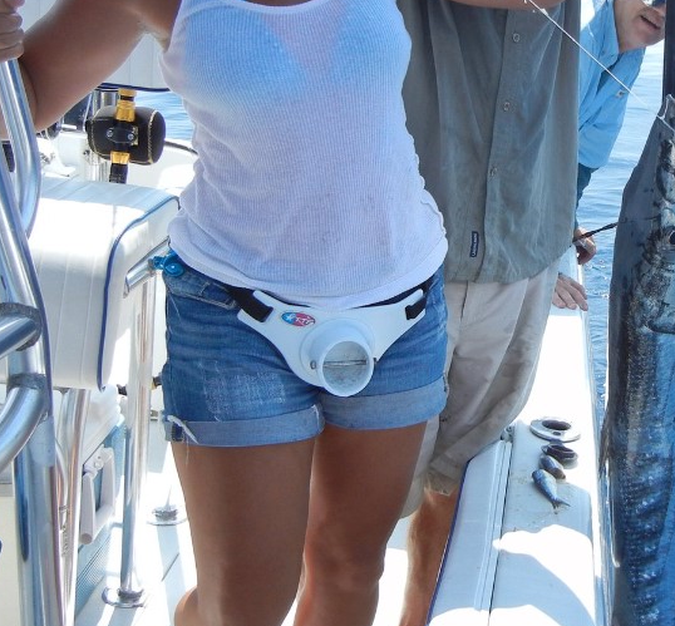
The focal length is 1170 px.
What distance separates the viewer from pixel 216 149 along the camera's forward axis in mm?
1814

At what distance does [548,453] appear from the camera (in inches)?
101

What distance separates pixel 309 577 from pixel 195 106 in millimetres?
886

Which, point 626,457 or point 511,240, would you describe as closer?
point 626,457

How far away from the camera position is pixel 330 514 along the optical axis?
2051mm

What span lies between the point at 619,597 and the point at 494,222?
0.75 meters

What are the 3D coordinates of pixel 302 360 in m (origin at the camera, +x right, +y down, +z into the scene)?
(-0.05, 0.07, 1.81)

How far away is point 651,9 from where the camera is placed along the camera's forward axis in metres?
2.85

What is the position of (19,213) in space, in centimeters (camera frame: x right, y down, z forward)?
(-33, -10, 125)

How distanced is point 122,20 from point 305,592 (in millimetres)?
1064

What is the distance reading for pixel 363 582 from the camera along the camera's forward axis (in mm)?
2080

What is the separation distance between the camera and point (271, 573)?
1951 millimetres

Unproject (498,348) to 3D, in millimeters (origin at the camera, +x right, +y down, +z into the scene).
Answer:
(336, 73, 2417)

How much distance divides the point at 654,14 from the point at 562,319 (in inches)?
37.1

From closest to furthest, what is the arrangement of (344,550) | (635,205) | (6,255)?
(6,255)
(635,205)
(344,550)

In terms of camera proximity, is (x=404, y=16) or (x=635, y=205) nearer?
(x=635, y=205)

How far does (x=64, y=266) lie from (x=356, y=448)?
73 cm

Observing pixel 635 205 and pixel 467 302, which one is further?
pixel 467 302

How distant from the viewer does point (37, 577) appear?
4.21ft

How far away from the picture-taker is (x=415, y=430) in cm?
198

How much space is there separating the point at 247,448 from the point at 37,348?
67 centimetres

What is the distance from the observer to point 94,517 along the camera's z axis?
280cm

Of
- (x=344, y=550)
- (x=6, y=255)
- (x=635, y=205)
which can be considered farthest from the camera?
(x=344, y=550)
